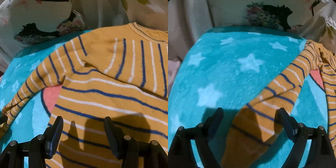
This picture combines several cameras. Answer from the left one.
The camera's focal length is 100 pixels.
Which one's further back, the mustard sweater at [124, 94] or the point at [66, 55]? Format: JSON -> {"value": "point at [66, 55]"}
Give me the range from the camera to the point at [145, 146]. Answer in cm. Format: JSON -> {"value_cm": 5.8}
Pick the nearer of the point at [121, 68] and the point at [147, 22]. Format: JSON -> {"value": "point at [121, 68]"}
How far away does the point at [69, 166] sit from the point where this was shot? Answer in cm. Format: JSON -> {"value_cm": 11.4}
